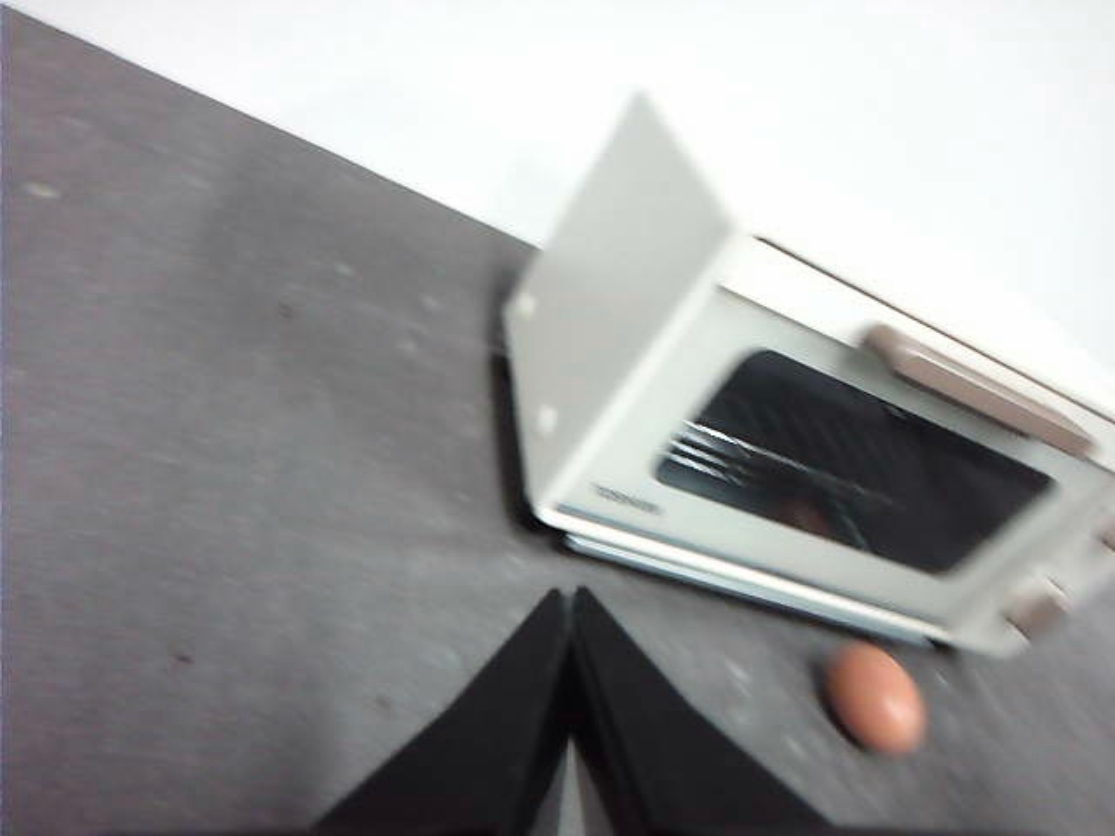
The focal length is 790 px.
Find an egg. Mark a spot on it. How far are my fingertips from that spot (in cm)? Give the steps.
Where the fingertips would meet: pixel (576, 608), depth ≈ 12.3 cm
Egg: pixel (877, 704), depth ≈ 42.5 cm
Forward = object depth - fingertip depth = 42.5 - 12.3 = 30.2 cm
Right of the fingertips ≈ 16.3 cm
Down from the fingertips ≈ 12.3 cm
Total distance = √(forward² + right² + down²) = √(30.2² + 16.3² + 12.3²) = 36.5 cm
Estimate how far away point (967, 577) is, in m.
0.482
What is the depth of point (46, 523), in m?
0.291
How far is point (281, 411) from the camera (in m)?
0.402
